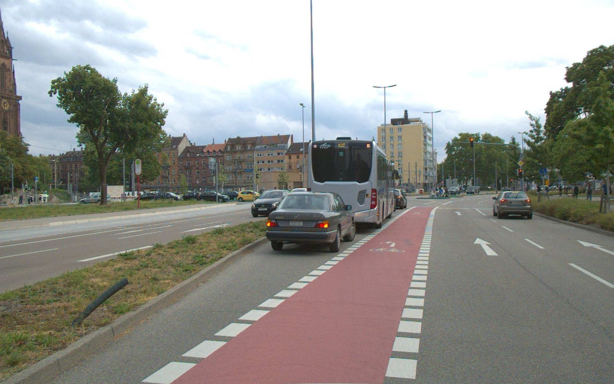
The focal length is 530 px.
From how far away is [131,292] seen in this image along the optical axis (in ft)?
23.6

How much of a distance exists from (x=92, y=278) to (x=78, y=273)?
20.5 inches

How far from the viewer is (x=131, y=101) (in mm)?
44147

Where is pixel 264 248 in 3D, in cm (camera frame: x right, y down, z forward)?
(-109, 140, 1369)

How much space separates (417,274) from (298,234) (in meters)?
3.47

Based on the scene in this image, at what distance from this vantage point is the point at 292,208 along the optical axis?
1319 centimetres

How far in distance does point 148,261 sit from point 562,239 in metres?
12.8

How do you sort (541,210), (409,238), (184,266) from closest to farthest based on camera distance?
(184,266) < (409,238) < (541,210)

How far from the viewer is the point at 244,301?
723cm

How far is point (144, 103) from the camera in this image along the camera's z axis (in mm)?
43712

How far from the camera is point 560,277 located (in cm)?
939

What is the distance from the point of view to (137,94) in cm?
4417

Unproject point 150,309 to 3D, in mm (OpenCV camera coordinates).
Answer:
(-1856, 1334, 6281)

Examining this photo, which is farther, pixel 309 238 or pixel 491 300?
pixel 309 238

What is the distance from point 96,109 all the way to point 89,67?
10.9 ft

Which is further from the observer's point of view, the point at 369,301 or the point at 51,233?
the point at 51,233

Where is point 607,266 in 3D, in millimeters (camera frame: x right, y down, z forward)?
(6120, 1447, 10703)

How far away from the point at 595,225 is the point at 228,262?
16.9 metres

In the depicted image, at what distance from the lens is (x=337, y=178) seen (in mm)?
18622

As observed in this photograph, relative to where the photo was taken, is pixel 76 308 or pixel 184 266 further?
pixel 184 266

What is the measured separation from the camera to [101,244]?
16.2 meters

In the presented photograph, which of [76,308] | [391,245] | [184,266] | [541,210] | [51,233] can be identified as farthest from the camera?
[541,210]

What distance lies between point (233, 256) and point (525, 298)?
5886 mm
